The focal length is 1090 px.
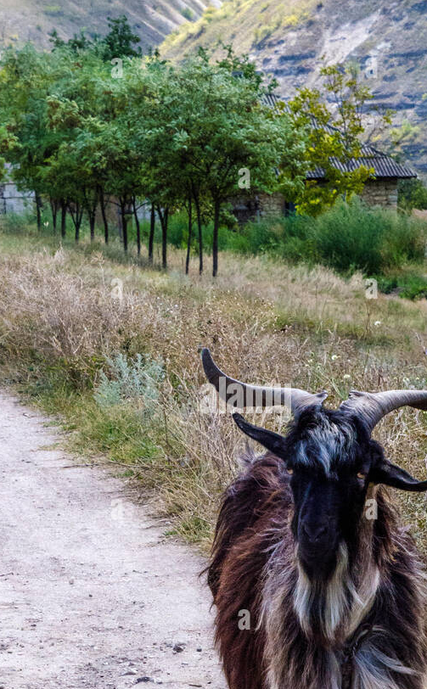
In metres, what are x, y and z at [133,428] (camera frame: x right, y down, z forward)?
(-0.74, 0.78, 10.02)

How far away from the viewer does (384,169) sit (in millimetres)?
47169

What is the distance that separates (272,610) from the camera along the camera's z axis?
141 inches

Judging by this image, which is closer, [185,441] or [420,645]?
[420,645]

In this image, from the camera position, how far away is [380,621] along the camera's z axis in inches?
139

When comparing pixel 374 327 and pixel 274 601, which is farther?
pixel 374 327

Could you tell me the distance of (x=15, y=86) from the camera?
3581 centimetres

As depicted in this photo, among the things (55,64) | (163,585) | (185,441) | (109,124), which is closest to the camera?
(163,585)

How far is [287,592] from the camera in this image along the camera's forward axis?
3.51 metres

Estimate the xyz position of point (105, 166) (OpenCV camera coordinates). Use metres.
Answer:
(-2.80, -4.61, 28.94)

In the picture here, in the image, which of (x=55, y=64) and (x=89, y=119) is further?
(x=55, y=64)

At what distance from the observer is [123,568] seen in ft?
23.9

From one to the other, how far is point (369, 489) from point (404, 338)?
52.7 feet

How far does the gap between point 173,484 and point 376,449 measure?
535cm

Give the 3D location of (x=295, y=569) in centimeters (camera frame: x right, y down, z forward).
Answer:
(27, 73, 346)

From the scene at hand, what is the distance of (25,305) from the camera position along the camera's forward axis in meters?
13.3

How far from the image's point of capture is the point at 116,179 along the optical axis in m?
29.3

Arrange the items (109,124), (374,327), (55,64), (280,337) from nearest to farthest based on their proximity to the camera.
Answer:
(280,337), (374,327), (109,124), (55,64)

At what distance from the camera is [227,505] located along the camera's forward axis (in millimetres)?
4533

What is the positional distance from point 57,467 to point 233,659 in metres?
5.79

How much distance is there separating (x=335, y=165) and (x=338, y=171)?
111cm

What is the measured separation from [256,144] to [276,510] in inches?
814

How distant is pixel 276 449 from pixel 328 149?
126ft
